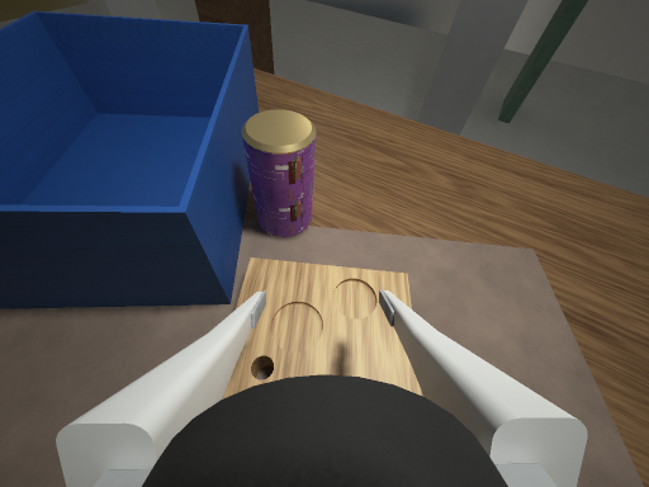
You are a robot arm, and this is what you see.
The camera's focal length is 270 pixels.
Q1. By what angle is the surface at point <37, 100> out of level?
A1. 90 degrees

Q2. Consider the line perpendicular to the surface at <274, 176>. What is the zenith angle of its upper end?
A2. 90 degrees

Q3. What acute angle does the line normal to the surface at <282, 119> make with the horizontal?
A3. 90 degrees

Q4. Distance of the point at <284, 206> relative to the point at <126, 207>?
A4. 13.9 centimeters

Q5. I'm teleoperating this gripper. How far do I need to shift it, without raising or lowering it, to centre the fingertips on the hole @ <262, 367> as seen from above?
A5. 4.9 centimeters

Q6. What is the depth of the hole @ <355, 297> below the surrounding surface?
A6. 0.5 centimeters

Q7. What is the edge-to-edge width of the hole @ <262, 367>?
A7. 1.7 centimeters

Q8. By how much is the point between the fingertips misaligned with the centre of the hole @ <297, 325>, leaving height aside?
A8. 1.8 centimeters

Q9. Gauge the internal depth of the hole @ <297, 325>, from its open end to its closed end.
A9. 0.4 centimeters

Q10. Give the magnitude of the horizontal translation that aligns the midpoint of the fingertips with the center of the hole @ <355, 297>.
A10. 4.7 centimeters

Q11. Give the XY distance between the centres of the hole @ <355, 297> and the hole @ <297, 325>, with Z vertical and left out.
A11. 5.7 centimeters

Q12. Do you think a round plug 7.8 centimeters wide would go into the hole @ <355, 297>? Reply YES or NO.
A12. NO

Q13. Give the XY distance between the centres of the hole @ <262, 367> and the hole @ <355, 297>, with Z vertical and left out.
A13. 9.5 centimeters

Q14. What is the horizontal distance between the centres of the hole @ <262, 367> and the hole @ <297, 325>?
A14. 4.0 centimeters

